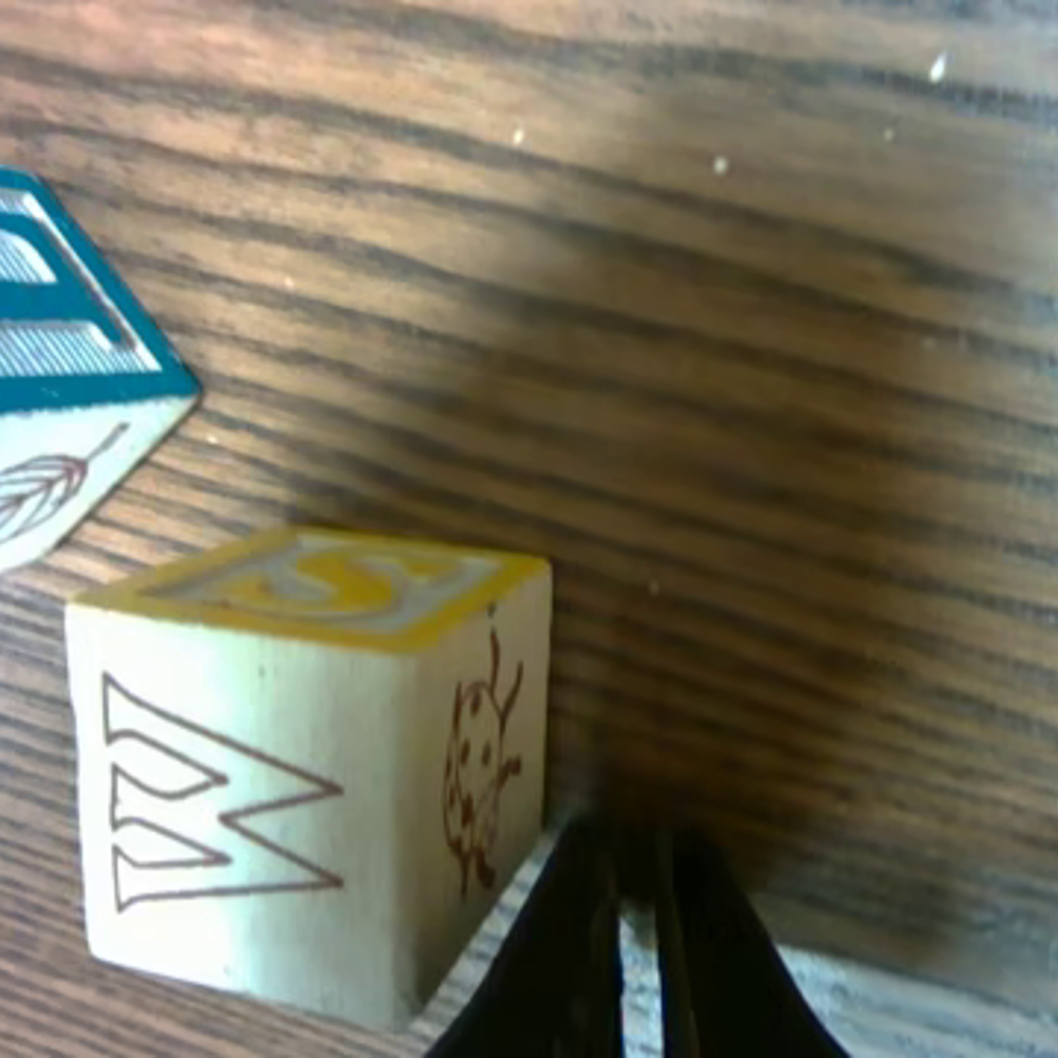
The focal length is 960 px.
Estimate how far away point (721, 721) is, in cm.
9.4
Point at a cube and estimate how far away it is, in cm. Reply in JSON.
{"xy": [310, 671], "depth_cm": 6.6}
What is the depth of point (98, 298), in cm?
9.4
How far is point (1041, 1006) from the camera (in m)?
0.092
